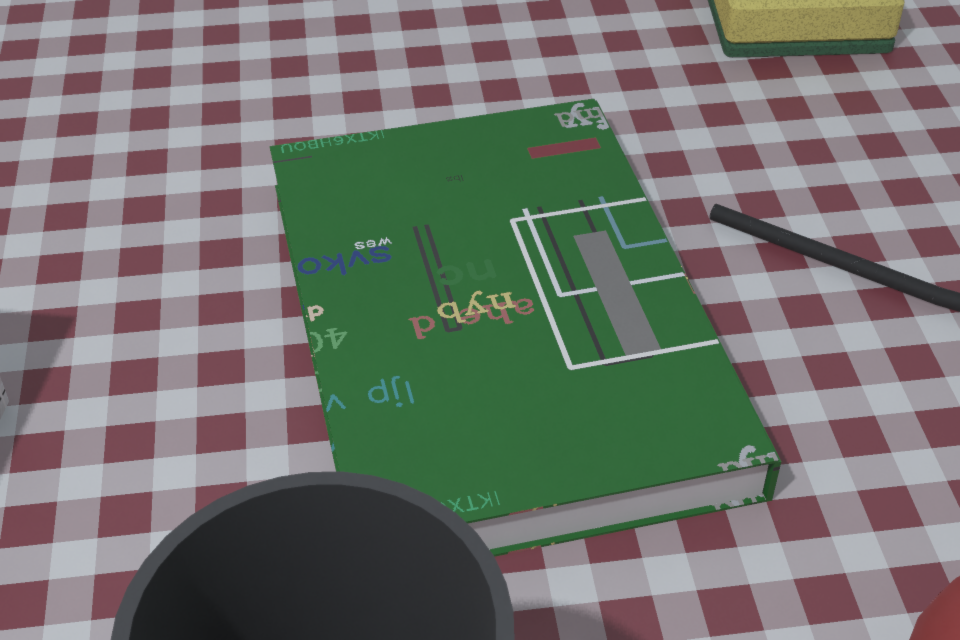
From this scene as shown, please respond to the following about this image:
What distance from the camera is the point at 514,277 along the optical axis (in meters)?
0.42

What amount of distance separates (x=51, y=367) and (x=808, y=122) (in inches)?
11.09

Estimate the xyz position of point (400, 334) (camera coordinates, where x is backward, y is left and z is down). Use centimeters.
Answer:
(-40.7, 2.3, 0.4)

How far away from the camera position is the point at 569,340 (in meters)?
0.41

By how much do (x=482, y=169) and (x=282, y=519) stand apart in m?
0.23

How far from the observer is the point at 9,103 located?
520mm

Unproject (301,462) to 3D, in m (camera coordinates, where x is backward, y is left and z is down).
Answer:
(-0.396, 0.051, 0.041)

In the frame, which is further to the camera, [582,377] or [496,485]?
[582,377]

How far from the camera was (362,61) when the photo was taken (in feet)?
1.77

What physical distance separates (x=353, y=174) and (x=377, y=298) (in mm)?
61

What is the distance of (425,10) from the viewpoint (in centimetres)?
56.5

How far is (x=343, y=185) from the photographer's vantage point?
0.46 m

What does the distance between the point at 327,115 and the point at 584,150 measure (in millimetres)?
104

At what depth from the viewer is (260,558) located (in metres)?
0.26

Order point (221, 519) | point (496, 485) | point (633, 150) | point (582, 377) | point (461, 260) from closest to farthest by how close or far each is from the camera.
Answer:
point (221, 519)
point (496, 485)
point (582, 377)
point (461, 260)
point (633, 150)

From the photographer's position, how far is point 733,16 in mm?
527

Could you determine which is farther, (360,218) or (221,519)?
(360,218)
